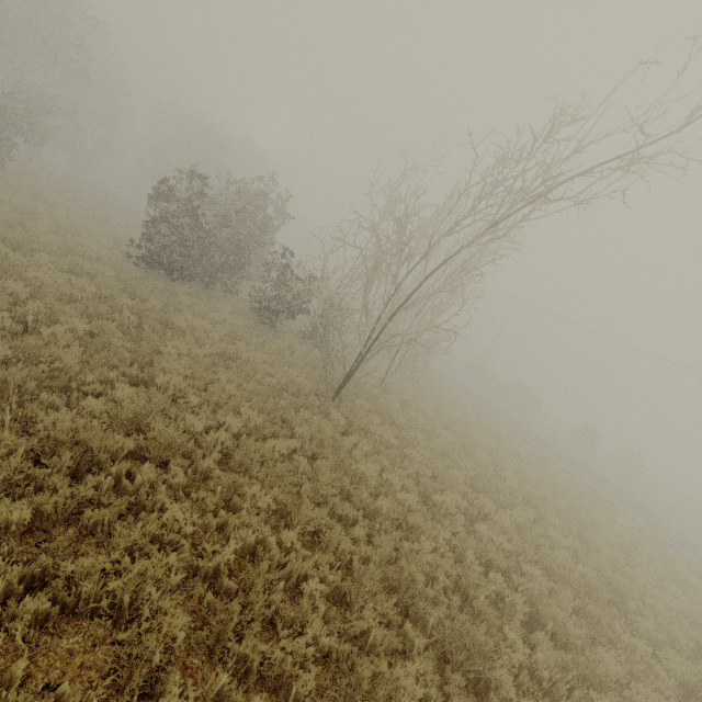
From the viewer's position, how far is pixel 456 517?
836cm

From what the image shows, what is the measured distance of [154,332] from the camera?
9789mm

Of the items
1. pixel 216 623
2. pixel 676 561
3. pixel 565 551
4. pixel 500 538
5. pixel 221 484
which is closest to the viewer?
pixel 216 623

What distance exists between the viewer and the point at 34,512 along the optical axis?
3867mm

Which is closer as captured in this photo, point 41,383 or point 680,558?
point 41,383

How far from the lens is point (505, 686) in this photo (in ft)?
15.3

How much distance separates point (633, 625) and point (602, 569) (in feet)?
5.80

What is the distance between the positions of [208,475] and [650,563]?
15.6 metres

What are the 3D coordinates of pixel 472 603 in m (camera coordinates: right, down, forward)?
(2.14, 4.46, 6.19)

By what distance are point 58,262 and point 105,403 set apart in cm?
795

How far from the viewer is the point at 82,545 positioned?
12.1 ft

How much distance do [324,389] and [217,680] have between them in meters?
8.78

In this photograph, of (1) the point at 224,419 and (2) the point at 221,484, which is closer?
(2) the point at 221,484

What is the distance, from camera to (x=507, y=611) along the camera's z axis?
6301 mm

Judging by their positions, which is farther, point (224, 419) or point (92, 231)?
point (92, 231)

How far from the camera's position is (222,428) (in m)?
6.94

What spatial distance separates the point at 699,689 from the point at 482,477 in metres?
6.06

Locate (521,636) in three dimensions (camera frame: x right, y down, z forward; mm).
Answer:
(2830, 4741, 5824)

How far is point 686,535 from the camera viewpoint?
19.2 m

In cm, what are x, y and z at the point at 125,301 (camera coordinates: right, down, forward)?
(-648, -143, 1009)

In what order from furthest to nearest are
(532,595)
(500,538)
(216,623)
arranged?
(500,538) → (532,595) → (216,623)

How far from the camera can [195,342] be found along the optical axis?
10.2 m
